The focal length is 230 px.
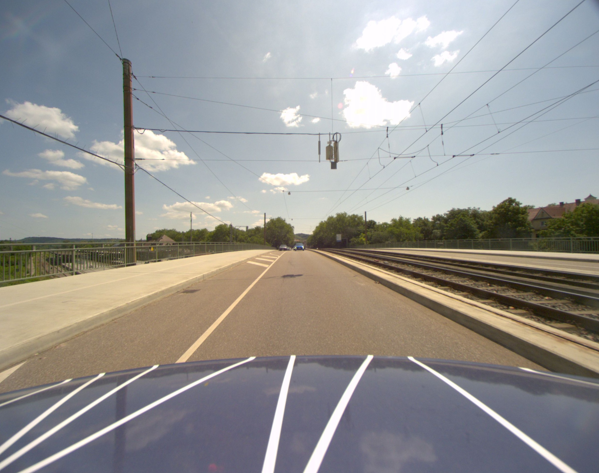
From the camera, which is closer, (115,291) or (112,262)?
(115,291)

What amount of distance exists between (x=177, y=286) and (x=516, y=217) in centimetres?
6405

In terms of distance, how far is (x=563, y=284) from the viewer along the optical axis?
6.29 metres

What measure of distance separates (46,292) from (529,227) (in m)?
67.3

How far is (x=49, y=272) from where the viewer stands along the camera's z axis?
743 cm

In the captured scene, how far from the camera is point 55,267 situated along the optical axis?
7.71 metres

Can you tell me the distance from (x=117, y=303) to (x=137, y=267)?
24.0ft

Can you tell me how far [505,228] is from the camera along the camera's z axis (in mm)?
50418

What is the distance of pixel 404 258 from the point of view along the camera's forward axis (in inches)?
600

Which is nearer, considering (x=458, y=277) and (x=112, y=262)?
(x=458, y=277)

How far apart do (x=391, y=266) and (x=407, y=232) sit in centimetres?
7342

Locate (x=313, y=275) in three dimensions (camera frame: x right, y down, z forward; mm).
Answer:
(587, 1747, 10130)

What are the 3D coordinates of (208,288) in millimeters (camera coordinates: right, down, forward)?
(-3310, 1890, 8133)

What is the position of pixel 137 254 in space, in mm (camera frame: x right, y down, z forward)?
(-8587, 941, 11832)

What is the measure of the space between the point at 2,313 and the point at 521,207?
70715mm

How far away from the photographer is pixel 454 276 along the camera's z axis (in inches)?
326

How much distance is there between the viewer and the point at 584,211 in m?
33.7

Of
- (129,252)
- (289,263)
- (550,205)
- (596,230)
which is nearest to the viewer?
(129,252)

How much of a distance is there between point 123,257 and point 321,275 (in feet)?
31.3

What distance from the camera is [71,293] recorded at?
6.25 metres

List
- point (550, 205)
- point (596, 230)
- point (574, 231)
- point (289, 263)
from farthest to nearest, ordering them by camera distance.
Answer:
point (550, 205), point (574, 231), point (596, 230), point (289, 263)

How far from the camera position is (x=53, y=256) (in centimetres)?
771

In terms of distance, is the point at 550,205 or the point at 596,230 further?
the point at 550,205
